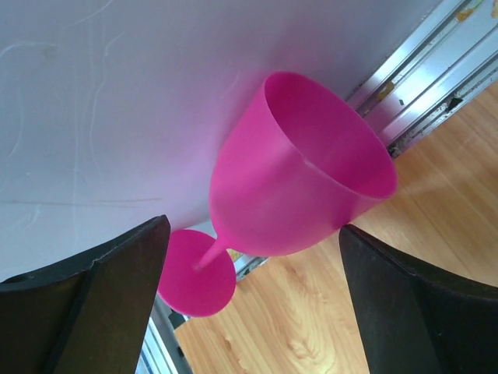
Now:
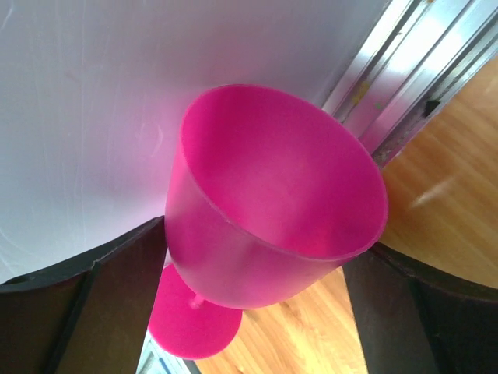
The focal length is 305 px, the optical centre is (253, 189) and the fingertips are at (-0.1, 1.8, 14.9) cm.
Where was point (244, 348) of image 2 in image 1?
[237, 316]
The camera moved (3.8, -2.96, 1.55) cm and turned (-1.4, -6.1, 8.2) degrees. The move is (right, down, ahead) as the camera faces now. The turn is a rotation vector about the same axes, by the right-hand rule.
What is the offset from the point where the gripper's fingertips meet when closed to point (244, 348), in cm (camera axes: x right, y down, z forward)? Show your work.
Same point in image 1: (237, 316)
Lens distortion: small
Without the rotation = (237, 316) rotated by (1.4, 6.1, -8.2) degrees = (287, 306)
Shift in x = 287 - 244 = 43 px
Pixels from centre = 287 - 253 = 34 px
Depth = (focal length * move right - pixels from centre * move ahead) / shift = (305 * 3.8 - 34 * 1.55) / 43 = (1159 - 52.7) / 43 = 1106.3 / 43 = 25.7 cm
Right of the camera ~ -0.8 cm
Down from the camera ~ 13.5 cm
Offset = (right, down, depth) - fingertips = (-0.8, 13.5, 25.7) - (-0.1, 1.8, 14.9) = (-0.7, 11.7, 10.8) cm
Between the fingers? no
